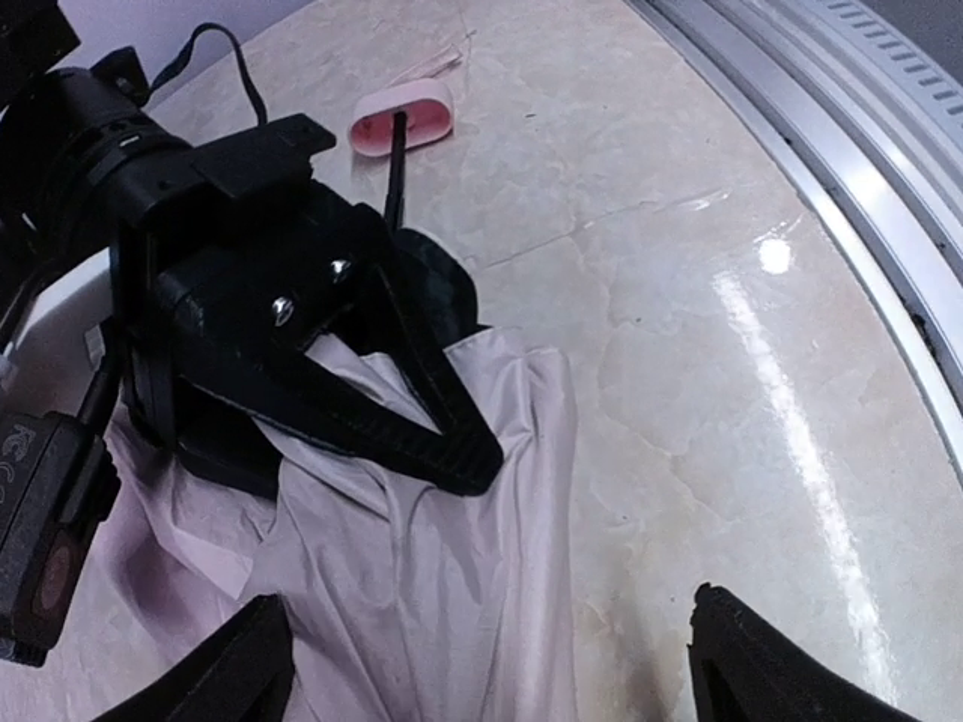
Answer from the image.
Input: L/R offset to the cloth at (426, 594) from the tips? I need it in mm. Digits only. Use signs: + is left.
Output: +13
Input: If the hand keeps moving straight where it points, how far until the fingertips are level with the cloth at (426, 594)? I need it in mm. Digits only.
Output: 13
